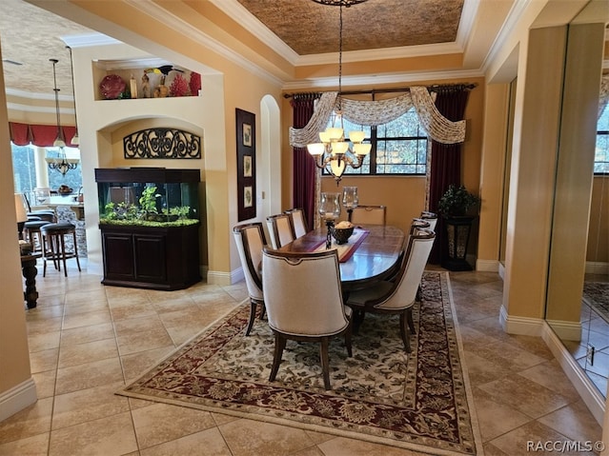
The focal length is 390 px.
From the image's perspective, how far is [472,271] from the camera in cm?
573

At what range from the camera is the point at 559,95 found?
3.25 m

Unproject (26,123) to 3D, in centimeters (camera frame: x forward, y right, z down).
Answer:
(862, -617, -232)

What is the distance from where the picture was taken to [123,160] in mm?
5559

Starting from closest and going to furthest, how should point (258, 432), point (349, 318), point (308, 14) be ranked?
point (258, 432)
point (349, 318)
point (308, 14)

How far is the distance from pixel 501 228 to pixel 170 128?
493 centimetres

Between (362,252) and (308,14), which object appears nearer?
(362,252)

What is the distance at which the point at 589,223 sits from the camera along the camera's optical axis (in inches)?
124

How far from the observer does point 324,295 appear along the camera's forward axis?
97.7 inches

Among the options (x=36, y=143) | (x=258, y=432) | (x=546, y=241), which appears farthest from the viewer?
(x=36, y=143)

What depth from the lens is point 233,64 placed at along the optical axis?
494 centimetres

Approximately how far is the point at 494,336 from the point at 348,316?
155cm

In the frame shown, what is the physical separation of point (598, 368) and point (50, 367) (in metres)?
3.88

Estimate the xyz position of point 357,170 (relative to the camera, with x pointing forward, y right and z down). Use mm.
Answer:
(6513, 894, -957)

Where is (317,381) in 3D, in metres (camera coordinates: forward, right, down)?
(2.72, 0.09, 1.07)

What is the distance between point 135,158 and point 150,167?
0.26 metres

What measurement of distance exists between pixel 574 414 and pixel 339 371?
1.46 m

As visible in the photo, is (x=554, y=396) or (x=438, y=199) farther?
(x=438, y=199)

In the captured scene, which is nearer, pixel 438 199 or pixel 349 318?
pixel 349 318

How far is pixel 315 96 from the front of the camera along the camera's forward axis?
21.0 ft

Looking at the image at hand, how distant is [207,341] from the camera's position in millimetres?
3407

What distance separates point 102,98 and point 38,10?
125 centimetres

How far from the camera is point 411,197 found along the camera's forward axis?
6299 millimetres
